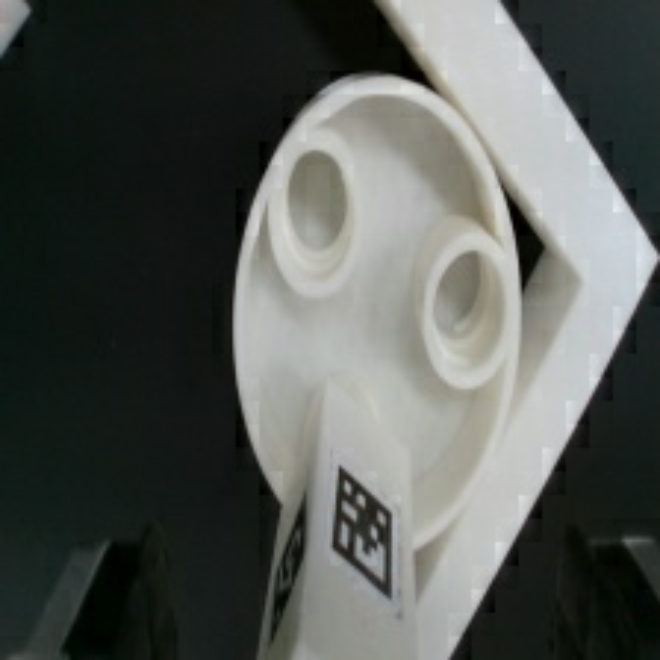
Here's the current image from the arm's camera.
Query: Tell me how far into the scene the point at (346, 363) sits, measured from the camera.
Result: 18.7 cm from the camera.
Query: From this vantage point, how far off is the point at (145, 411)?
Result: Maybe 19.7 cm.
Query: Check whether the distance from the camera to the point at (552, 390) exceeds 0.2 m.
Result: no
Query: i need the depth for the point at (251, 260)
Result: Depth: 16.4 cm.
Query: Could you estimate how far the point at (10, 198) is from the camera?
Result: Approximately 18.0 cm.
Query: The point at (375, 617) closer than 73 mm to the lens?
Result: no
